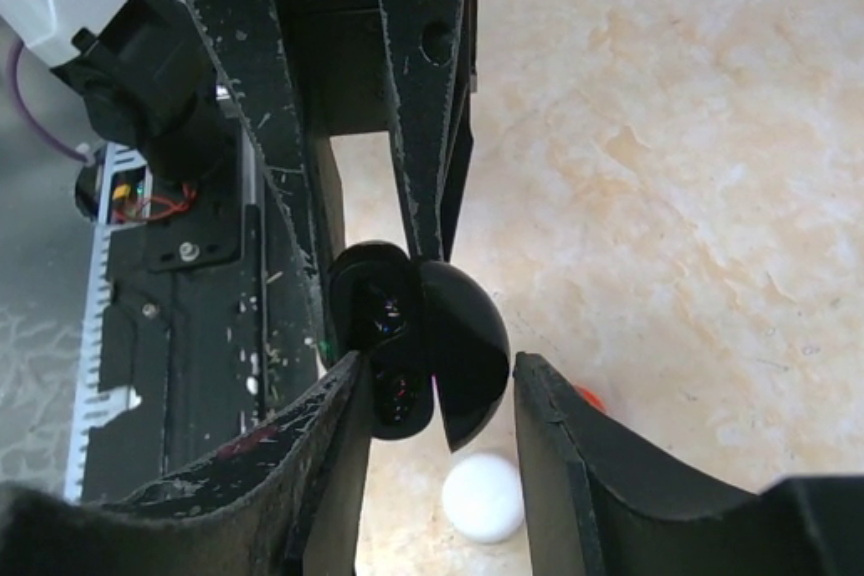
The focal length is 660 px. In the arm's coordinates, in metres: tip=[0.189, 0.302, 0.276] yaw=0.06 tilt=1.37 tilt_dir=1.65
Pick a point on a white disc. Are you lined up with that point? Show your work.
White disc: at (481, 493)
Where the gripper would land if it went straight down: (450, 376)
Gap right in the image ≈ -0.006 m (measured in the arm's xy plane; from this camera angle, the point appears right of the landing spot)
Gap up in the image ≈ 0.015 m (measured in the arm's xy plane; from this camera angle, the point appears below the landing spot)
Image right, in the arm's axes = (cos(yaw), sin(yaw)) = (cos(0.06), sin(0.06)) = (0.998, 0.060)
Image up, in the arm's axes = (-sin(yaw), cos(yaw)) = (-0.060, 0.998)
Move = gap right × image right + gap up × image up = -0.006 × (0.998, 0.060) + 0.015 × (-0.060, 0.998) = (-0.007, 0.015) m
Target = tip + move = (0.189, 0.302) + (-0.007, 0.015) = (0.182, 0.317) m
Length of the move = √((-0.007)² + 0.015²) = 0.017 m
Lined up (within 0.02 m)? 0.017 < 0.02, so yes
